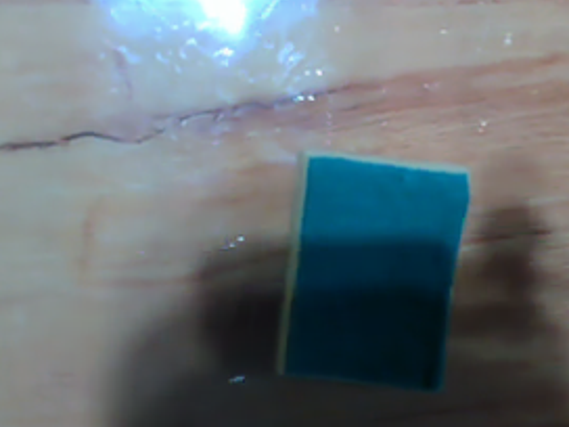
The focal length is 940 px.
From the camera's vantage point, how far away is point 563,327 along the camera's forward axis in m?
0.431

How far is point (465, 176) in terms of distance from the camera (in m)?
0.415

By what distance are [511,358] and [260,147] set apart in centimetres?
15.0

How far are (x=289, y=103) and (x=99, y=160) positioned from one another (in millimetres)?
85

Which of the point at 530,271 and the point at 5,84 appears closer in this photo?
the point at 5,84

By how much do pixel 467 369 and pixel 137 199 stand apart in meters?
0.168

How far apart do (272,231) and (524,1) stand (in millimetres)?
145

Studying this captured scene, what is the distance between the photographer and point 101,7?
1.309 ft

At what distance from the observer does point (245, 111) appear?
409 mm

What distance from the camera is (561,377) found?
17.07 inches

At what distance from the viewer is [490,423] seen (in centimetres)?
43.4

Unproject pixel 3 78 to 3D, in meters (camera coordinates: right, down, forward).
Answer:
(-0.118, -0.056, 0.400)

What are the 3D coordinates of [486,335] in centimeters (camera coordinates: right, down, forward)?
(9.2, 5.6, 42.9)

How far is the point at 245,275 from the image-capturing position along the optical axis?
1.369 ft

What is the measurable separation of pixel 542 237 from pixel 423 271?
0.184 ft

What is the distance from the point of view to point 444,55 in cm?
41.2

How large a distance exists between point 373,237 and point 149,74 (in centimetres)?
11.9

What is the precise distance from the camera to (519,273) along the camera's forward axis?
0.426 meters

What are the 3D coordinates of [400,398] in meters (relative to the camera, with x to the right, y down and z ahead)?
(0.053, 0.085, 0.429)
